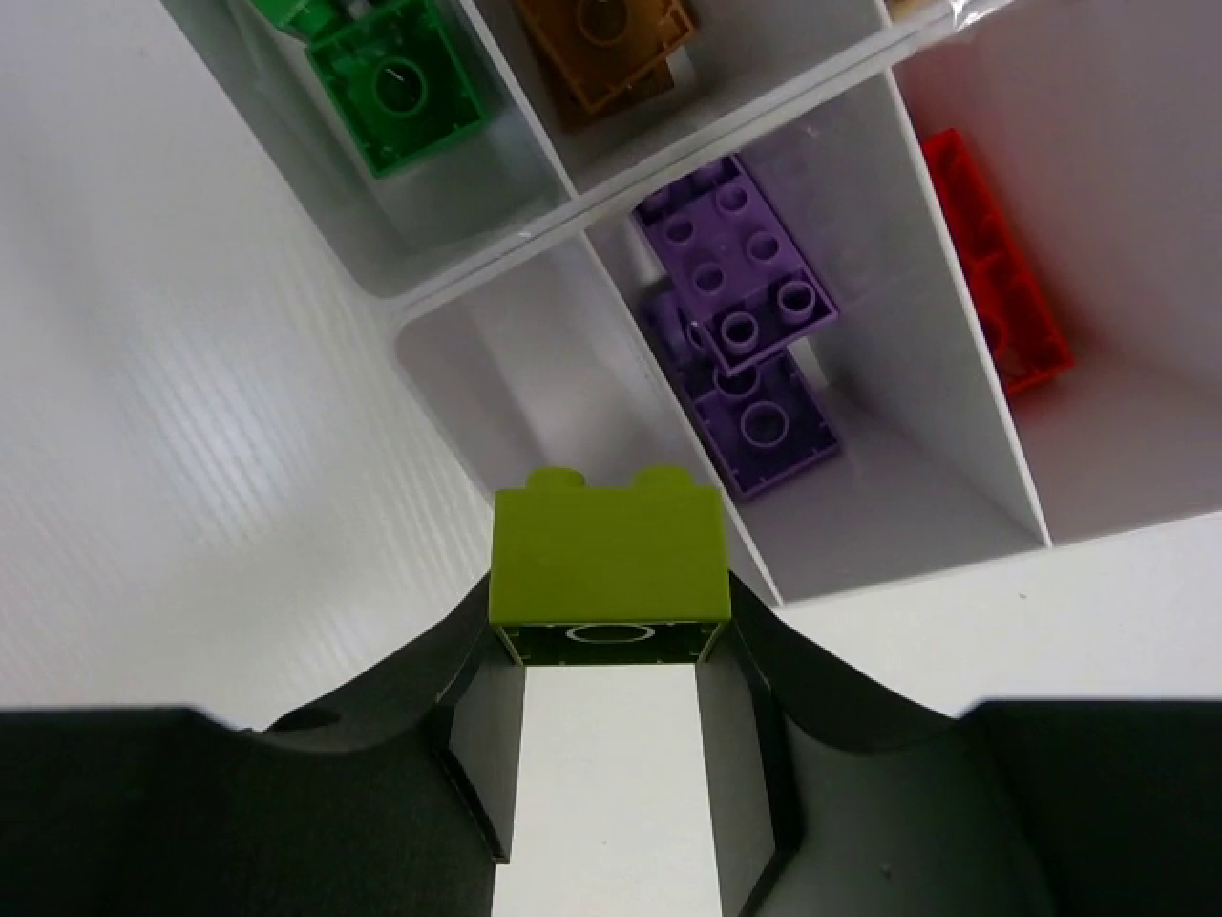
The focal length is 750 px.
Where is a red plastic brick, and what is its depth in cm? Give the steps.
Position in the image: (1028, 348)
Edge pixels: (946, 132), (1041, 380)
Apparent size = sqrt((1041 - 946)**2 + (380 - 132)**2) = 266 px
Actual size ~ 6.3 cm
Distance from the camera = focal length * actual size / apparent size = 750 * 6.3 / 266 = 17.8 cm
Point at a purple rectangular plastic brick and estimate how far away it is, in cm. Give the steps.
Position in the image: (753, 297)
Edge pixels: (679, 296), (785, 230)
Apparent size = sqrt((785 - 679)**2 + (296 - 230)**2) = 125 px
Actual size ~ 3.1 cm
Distance from the camera = focal length * actual size / apparent size = 750 * 3.1 / 125 = 18.6 cm
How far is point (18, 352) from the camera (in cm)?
21.1
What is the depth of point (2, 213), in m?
0.198
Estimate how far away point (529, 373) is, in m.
0.231
